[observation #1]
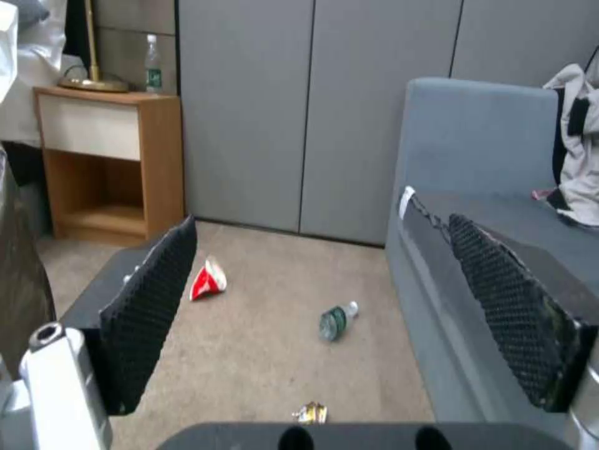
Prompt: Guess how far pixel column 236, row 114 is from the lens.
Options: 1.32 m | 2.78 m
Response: 1.32 m

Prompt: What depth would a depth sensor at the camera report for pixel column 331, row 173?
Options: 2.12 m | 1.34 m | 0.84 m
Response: 1.34 m

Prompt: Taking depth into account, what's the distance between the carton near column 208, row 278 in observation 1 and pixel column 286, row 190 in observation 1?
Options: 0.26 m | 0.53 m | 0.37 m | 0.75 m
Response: 0.53 m

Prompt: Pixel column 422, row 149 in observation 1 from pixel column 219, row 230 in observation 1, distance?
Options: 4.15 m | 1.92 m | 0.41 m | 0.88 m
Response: 0.88 m

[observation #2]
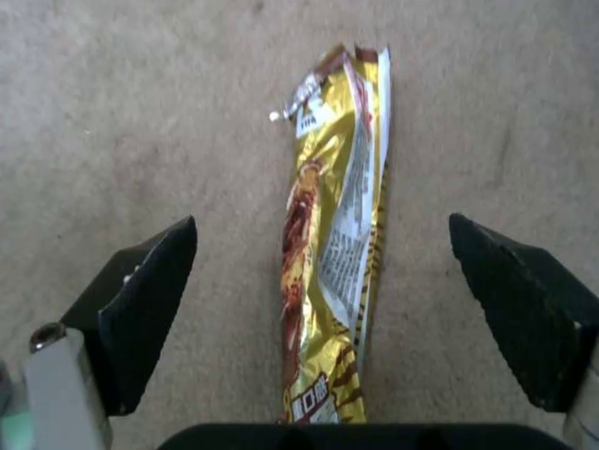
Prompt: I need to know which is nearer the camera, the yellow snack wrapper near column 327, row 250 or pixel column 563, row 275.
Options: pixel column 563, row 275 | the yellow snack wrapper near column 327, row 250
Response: pixel column 563, row 275

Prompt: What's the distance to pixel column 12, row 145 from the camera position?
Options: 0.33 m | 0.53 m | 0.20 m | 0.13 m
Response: 0.20 m

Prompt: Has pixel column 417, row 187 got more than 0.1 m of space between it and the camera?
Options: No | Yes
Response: Yes

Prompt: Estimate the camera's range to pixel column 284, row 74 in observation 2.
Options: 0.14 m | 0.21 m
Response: 0.21 m

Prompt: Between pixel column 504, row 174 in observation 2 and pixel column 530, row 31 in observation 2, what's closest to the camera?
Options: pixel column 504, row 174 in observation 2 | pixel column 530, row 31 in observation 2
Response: pixel column 504, row 174 in observation 2

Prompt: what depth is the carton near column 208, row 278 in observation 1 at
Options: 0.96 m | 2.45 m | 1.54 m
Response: 0.96 m

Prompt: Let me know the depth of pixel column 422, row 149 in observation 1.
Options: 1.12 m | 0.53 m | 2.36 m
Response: 1.12 m

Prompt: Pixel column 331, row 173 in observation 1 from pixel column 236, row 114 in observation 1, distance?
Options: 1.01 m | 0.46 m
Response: 0.46 m

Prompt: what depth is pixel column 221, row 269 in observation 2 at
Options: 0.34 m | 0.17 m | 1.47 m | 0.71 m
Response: 0.17 m

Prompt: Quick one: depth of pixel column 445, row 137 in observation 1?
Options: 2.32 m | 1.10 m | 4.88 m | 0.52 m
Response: 1.10 m

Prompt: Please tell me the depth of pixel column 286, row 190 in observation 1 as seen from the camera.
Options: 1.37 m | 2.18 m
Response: 1.37 m

